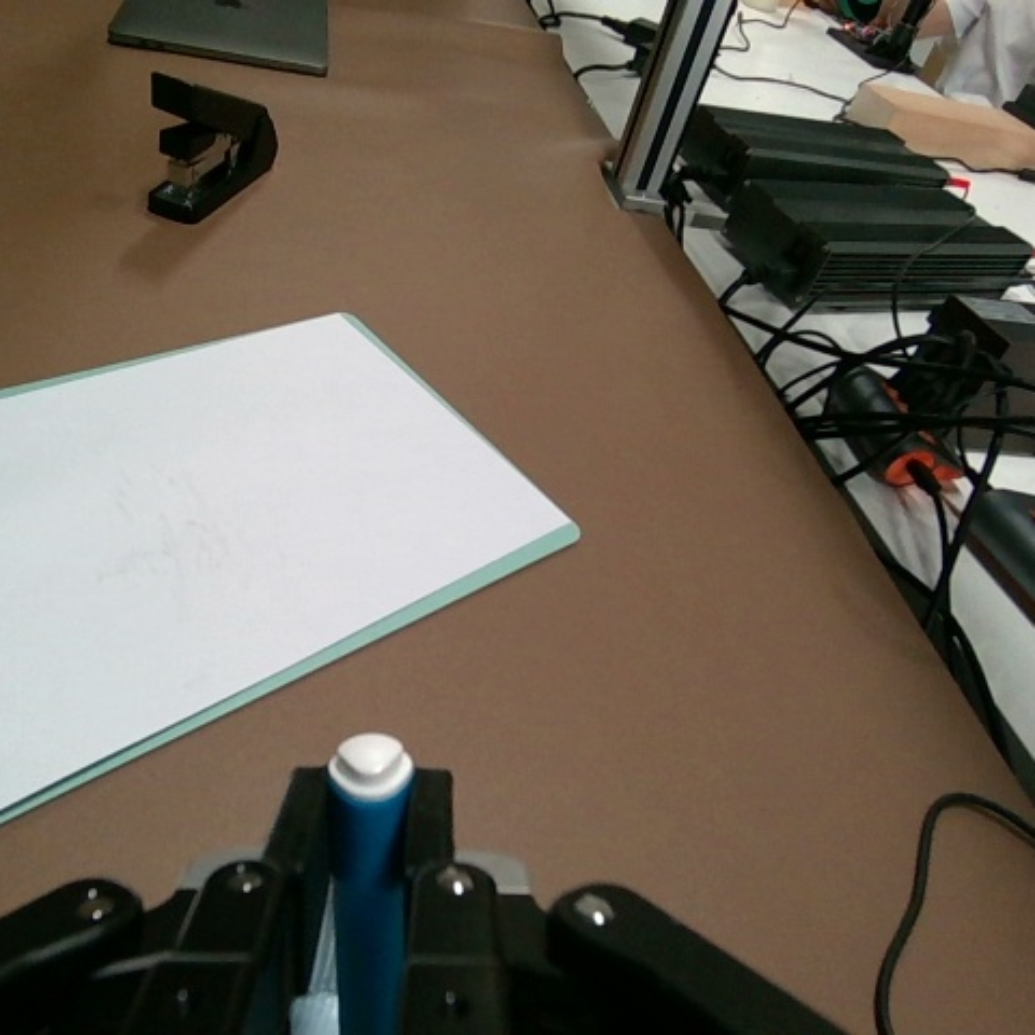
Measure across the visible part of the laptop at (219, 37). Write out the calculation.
Actual span ~ 22.7 cm
Edge pixels: (108, 37), (326, 37)
Span in pixels = 326 - 108 = 218 px
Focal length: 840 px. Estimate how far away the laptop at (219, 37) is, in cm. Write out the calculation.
Distance = focal length * actual span / span in pixels = 840 * 22.7 / 218 = 87.5 cm
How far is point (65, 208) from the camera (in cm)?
56.4
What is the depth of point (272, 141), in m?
0.654
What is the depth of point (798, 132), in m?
0.837
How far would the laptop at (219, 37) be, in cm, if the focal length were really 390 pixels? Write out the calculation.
Distance = focal length * actual span / span in pixels = 390 * 22.7 / 218 = 40.6 cm
